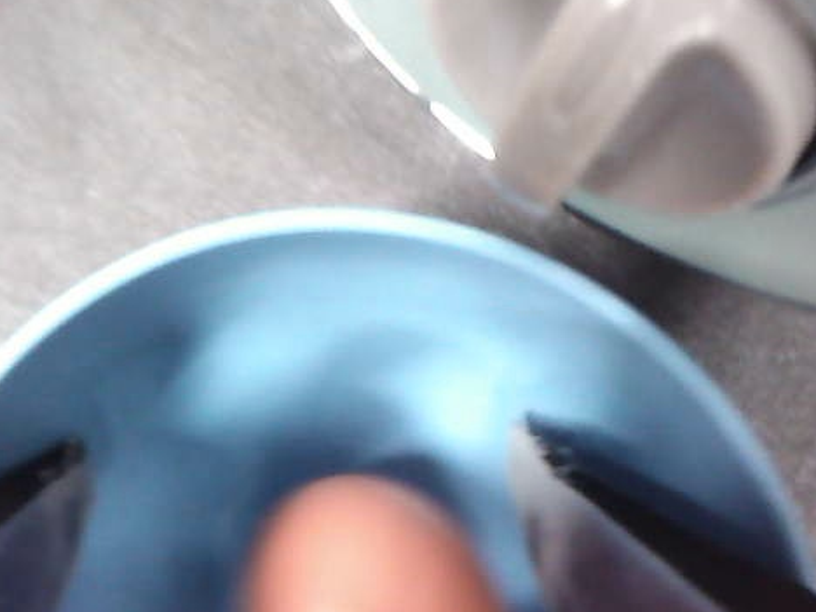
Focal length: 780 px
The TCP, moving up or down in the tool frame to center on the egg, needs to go 0.7 centimeters down.
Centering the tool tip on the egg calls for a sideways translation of 0.9 centimeters right.
